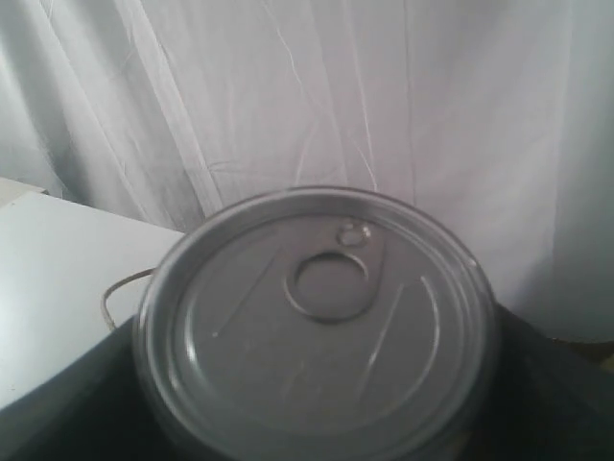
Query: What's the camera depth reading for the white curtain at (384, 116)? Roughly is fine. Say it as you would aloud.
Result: Five hundred fifty-nine millimetres.
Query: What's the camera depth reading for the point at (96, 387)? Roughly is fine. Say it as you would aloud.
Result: Ninety-three millimetres.
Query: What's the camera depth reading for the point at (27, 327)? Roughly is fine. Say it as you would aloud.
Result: Six hundred thirty-five millimetres.
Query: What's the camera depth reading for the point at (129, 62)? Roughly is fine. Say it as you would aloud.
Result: Seven hundred sixty millimetres.
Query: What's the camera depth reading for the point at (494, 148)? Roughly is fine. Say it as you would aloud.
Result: Five hundred four millimetres.
